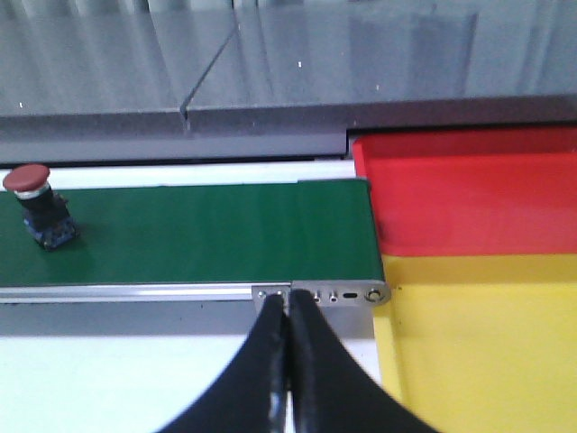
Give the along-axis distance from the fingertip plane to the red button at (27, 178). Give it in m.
That'd be 0.279 meters.
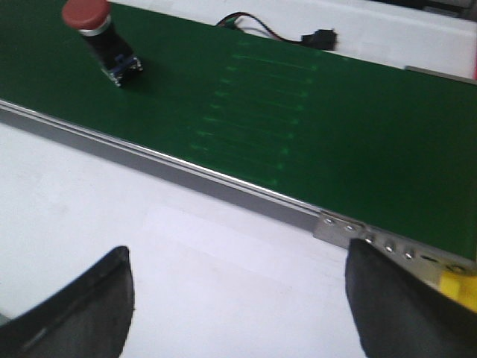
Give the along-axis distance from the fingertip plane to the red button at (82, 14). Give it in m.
That'd be 0.191 meters.
